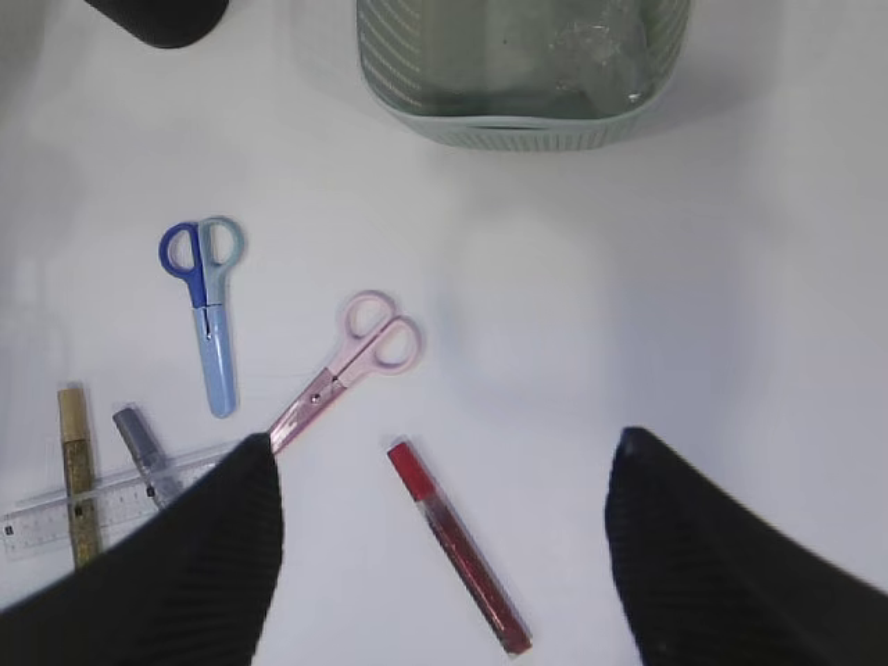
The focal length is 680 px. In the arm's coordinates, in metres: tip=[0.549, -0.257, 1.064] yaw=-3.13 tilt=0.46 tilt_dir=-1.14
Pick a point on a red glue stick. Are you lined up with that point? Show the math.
Red glue stick: pixel (458, 548)
Spot straight below the gripper: (527, 347)
Offset right in the image ≈ -0.038 m
Offset up in the image ≈ -0.111 m
Image right, in the arm's axes = (cos(yaw), sin(yaw)) = (cos(-3.13), sin(-3.13)) = (-1.000, -0.012)
Image up, in the arm's axes = (-sin(yaw), cos(yaw)) = (0.012, -1.000)
Move = offset right × image right + offset up × image up = -0.038 × (-1.000, -0.012) + (-0.111) × (0.012, -1.000) = (0.037, 0.111) m
Target = tip + move = (0.549, -0.257) + (0.037, 0.111) = (0.586, -0.146) m
Distance to move = √(0.037² + 0.111²) = 0.117 m
Lined up (within 0.02 m)? 0.117 ≥ 0.02, so no
